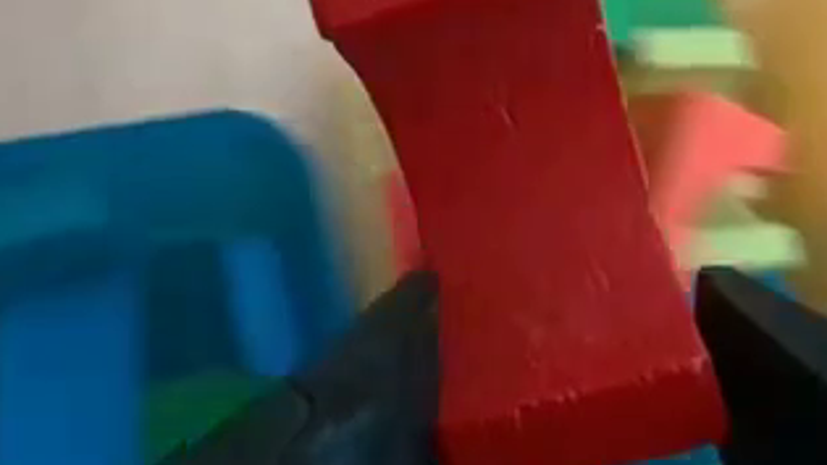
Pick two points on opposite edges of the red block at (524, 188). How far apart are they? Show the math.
Actual span ~ 2.6 cm
Opposite edges: (415, 220), (642, 155)
Span in the image = sqrt((642 - 415)**2 + (220 - 155)**2) = 236 px
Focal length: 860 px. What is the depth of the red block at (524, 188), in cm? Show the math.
Distance = focal length * actual span / span in the image = 860 * 2.6 / 236 = 9.5 cm
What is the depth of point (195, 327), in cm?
19.4
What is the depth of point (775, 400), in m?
0.081
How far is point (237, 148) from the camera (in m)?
0.178
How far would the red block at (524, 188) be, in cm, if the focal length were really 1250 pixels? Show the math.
Distance = focal length * actual span / span in the image = 1250 * 2.6 / 236 = 13.8 cm
